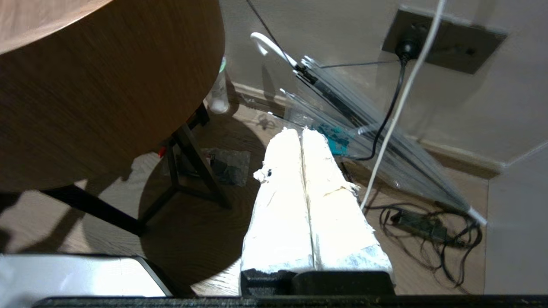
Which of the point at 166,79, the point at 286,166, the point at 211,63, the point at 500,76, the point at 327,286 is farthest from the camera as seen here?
the point at 500,76

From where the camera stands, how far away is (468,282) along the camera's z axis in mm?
651

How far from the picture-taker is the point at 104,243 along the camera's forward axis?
692 millimetres

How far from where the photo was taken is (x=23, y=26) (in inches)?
7.01

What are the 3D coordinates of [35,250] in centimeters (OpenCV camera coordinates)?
(-59.9, 24.3, 69.3)

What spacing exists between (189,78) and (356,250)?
26.3 centimetres

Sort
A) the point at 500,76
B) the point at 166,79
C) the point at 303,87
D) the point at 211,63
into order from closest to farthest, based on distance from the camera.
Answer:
the point at 166,79 < the point at 211,63 < the point at 500,76 < the point at 303,87

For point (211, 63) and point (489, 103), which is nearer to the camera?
point (211, 63)

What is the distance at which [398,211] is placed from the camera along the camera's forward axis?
2.223 feet

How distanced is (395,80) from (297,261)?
603 millimetres

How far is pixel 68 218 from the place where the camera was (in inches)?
28.37

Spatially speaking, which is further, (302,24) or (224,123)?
(224,123)

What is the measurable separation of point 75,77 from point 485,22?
544 mm

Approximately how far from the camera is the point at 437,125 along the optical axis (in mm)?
661

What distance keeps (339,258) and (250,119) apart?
807 millimetres

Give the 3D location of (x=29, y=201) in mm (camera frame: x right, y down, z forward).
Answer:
(-660, 128, 744)

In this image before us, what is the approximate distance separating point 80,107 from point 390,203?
0.70 metres

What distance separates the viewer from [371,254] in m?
0.07

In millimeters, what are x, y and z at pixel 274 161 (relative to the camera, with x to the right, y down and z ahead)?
(0, 3, 98)

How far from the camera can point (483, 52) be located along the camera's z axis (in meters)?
0.46

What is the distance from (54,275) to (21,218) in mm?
459

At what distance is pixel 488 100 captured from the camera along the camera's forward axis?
1.788 feet
